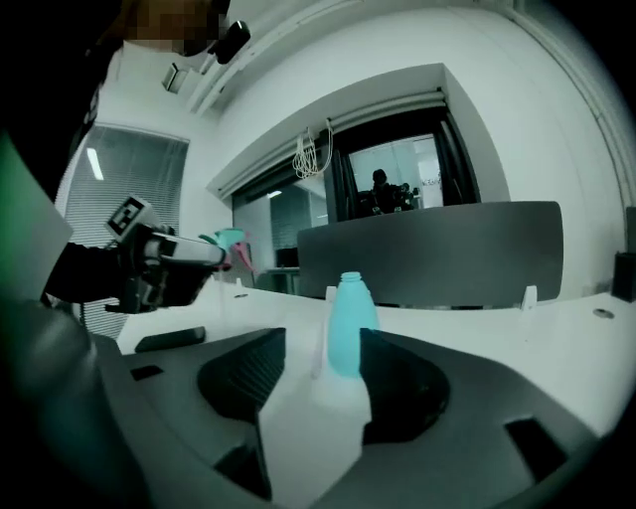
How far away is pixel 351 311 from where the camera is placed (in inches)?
6.91

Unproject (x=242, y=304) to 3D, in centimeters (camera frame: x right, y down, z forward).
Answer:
(-28.6, 18.7, 51.5)

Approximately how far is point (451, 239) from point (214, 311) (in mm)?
721

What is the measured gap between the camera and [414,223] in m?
0.315

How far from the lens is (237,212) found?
5.399 ft

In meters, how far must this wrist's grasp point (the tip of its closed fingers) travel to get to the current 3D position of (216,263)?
0.143

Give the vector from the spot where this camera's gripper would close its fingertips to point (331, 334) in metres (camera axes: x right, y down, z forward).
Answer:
(0.023, 0.052, 0.079)

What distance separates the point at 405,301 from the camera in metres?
0.342

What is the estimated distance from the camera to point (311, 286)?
515 mm

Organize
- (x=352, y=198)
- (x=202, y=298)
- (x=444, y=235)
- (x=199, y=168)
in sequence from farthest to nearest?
(x=199, y=168), (x=352, y=198), (x=202, y=298), (x=444, y=235)

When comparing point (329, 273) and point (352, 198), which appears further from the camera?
point (352, 198)

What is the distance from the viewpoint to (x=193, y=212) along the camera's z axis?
127.8 centimetres

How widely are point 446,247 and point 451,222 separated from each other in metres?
0.057

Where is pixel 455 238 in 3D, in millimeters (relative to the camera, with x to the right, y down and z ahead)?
(303, -38, 266)

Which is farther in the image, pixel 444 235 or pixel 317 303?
pixel 317 303

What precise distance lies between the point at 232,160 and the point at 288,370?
4.751 ft

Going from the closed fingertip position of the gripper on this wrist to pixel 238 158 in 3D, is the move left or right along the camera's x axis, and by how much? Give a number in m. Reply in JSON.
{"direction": "left", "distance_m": 0.662}

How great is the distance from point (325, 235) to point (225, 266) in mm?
321

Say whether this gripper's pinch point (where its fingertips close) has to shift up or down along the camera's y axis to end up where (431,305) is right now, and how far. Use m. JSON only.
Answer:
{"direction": "down", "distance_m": 0.071}

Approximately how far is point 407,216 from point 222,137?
1.886 m

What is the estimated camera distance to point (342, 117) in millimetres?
716

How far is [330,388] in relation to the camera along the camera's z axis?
0.508 feet

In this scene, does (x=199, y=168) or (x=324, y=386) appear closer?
(x=324, y=386)

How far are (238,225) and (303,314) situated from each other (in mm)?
1623

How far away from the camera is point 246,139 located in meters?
0.928

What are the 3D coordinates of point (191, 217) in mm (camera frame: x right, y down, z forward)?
(-1326, -392, 1261)

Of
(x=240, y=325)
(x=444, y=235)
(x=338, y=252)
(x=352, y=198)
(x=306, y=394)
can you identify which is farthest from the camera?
(x=352, y=198)
